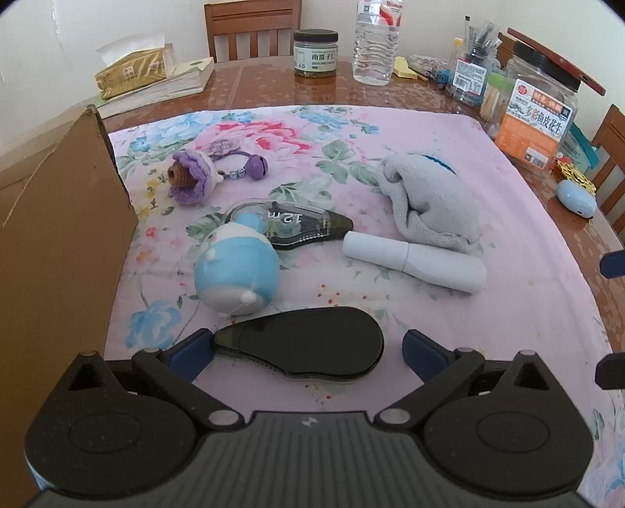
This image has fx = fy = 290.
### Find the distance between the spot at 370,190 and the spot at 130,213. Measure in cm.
About 19.1 cm, straight-line.

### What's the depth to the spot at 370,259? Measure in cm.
Its depth is about 17.7 cm.

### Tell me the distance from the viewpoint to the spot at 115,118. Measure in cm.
About 34.9 cm.

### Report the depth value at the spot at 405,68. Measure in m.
I'd say 0.435 m.

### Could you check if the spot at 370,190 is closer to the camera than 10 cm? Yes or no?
No.

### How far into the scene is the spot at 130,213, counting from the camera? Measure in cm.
About 19.1 cm from the camera.

